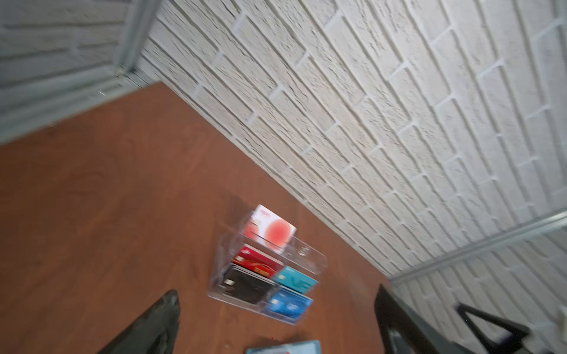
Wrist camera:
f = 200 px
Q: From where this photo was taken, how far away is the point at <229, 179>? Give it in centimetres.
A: approximately 49 cm
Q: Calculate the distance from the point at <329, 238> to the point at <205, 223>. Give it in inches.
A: approximately 19 in
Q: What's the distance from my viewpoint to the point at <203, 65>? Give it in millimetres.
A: approximately 492 mm
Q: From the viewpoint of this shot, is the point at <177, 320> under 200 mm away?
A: yep
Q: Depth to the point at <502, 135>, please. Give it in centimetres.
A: approximately 52 cm
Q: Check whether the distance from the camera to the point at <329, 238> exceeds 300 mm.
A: yep
